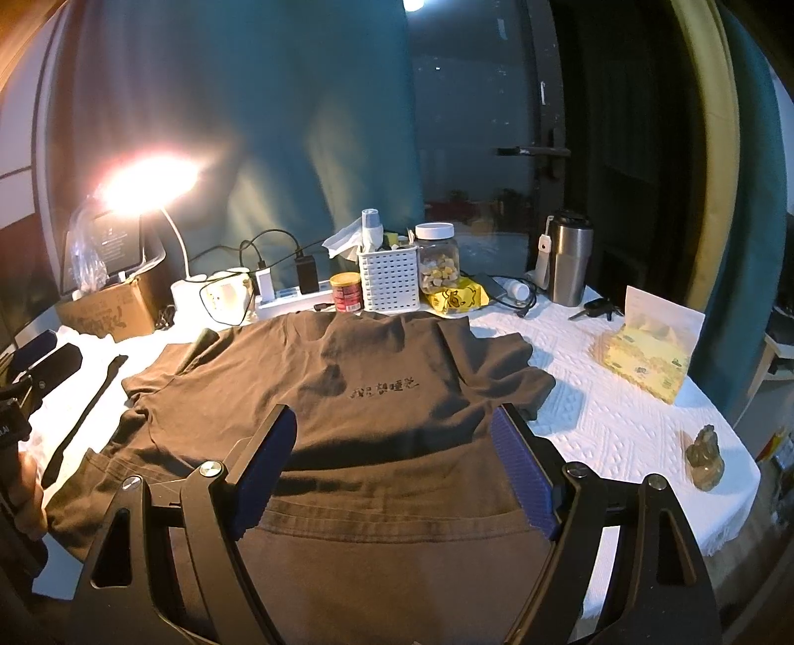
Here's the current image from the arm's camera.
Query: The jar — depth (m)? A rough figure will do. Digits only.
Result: 0.49
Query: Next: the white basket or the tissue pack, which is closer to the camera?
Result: tissue pack
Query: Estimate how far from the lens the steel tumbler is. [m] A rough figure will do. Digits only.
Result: 0.47
